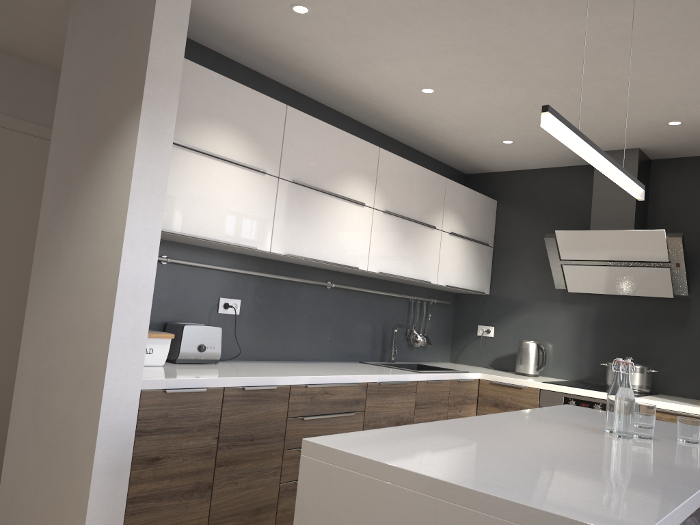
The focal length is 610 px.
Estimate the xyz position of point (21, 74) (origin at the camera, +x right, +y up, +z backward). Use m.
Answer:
(-1.97, 1.13, -3.64)

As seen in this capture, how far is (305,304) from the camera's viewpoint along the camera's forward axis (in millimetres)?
3831

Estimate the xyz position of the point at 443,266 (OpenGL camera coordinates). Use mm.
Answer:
(695, -33, -4481)

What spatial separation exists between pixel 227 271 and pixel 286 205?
502 mm

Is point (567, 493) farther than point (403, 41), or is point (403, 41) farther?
point (403, 41)

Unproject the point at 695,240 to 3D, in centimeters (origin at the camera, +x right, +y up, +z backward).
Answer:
(235, 15, -412)

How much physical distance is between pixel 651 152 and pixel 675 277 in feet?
2.90

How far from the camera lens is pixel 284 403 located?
9.45 ft

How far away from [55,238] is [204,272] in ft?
2.68

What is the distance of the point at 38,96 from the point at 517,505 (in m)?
3.70

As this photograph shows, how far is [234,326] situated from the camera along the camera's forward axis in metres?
3.40

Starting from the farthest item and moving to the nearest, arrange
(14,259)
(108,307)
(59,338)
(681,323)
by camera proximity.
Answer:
(681,323), (14,259), (59,338), (108,307)

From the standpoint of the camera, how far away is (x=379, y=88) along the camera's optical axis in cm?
354

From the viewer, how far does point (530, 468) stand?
1468 millimetres

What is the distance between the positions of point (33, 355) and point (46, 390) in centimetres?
20

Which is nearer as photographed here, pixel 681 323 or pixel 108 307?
pixel 108 307

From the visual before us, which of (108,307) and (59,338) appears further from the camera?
(59,338)

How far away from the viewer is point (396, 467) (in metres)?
1.35

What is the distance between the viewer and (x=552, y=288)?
4.71m

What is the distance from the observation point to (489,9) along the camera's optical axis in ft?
8.34

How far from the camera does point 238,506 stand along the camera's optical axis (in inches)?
105

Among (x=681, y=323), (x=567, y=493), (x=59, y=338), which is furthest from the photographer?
(x=681, y=323)

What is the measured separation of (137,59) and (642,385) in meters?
3.57
